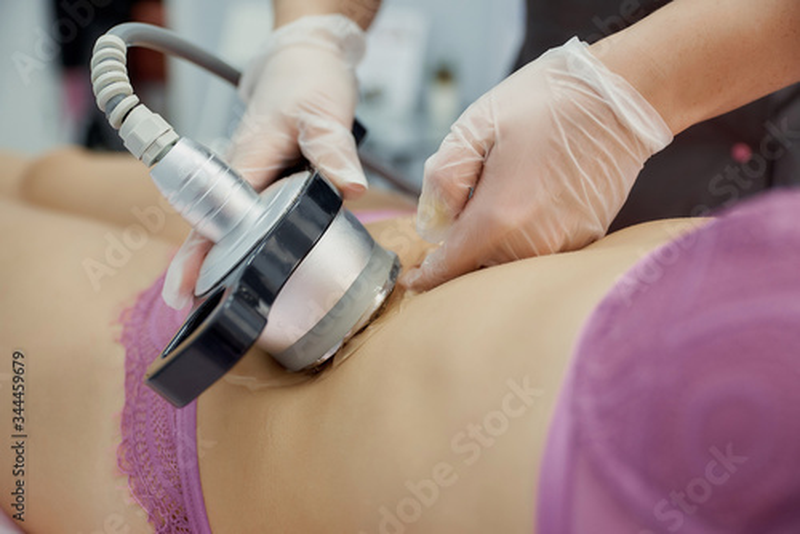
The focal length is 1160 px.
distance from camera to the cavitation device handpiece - 0.58 m
